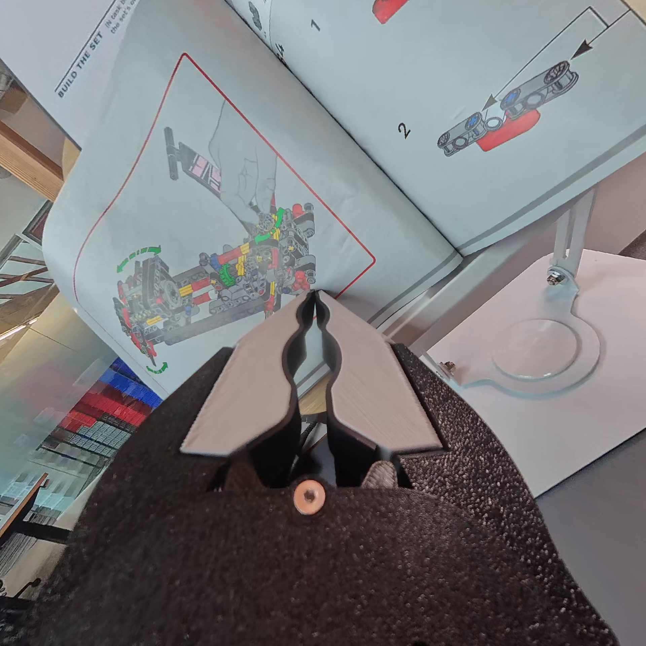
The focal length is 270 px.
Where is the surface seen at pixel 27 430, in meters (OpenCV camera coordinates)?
(-3.993, 1.449, 3.665)

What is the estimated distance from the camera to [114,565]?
4.3 cm

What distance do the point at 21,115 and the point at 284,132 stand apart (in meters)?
4.08

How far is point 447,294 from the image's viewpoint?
0.417 ft

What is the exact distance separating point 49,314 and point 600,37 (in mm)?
4709

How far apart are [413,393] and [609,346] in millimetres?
235

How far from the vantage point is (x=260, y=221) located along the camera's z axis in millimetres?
139

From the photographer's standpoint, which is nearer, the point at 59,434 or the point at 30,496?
the point at 30,496

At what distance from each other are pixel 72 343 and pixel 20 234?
1.36 meters

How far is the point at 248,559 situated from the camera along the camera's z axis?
44mm

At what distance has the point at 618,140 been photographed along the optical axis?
9.4cm

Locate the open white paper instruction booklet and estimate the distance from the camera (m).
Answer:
(244,140), 0.133 m

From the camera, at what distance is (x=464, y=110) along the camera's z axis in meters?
0.11

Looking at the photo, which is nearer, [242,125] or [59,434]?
[242,125]

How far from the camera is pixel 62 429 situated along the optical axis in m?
3.94

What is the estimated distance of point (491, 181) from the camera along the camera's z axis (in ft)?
0.36

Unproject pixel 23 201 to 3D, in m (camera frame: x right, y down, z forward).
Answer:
(-3.014, -1.224, 2.727)

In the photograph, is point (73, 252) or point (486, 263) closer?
point (486, 263)
